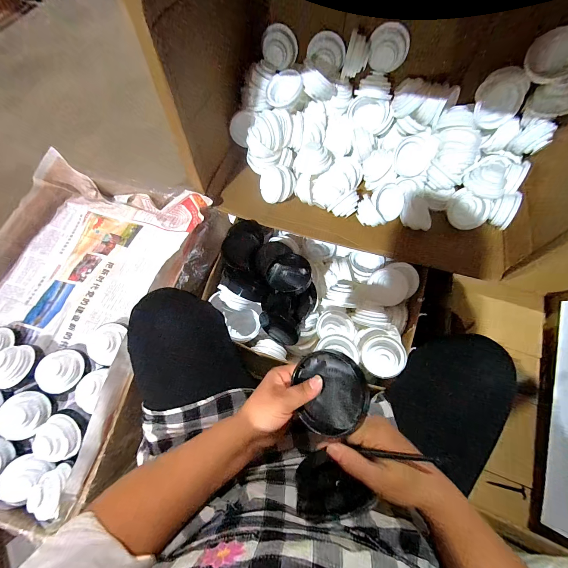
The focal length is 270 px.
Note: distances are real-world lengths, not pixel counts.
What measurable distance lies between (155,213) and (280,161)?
14.27 inches

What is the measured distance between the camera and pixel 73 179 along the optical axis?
68.8cm

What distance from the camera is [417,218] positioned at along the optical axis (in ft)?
1.976

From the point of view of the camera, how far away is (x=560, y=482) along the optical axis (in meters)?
0.661

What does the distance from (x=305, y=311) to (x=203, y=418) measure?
253 mm

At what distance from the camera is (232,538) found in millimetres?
257

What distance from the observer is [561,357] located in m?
0.766

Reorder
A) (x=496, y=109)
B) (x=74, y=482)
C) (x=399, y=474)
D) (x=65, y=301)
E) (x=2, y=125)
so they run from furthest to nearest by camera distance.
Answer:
(x=2, y=125) > (x=65, y=301) > (x=496, y=109) > (x=74, y=482) > (x=399, y=474)

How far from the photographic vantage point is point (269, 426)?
303 millimetres

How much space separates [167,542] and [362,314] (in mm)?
464

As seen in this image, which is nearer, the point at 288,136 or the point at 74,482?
the point at 74,482

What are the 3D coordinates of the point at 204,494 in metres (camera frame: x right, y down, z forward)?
(-0.092, 0.244, 0.312)

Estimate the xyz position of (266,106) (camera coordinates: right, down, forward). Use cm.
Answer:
(-3.8, -39.9, 60.6)

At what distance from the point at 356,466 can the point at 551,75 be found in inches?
27.92

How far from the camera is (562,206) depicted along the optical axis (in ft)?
1.779

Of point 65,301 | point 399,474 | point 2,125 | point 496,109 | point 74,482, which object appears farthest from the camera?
point 2,125

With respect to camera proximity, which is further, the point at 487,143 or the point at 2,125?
the point at 2,125

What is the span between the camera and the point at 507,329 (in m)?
0.910

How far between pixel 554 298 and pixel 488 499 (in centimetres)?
65.7

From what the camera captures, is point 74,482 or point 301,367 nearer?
point 301,367

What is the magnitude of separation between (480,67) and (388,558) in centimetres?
76.0

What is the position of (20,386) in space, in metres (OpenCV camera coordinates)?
(-0.507, 0.197, 0.518)

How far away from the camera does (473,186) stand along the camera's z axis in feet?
1.870
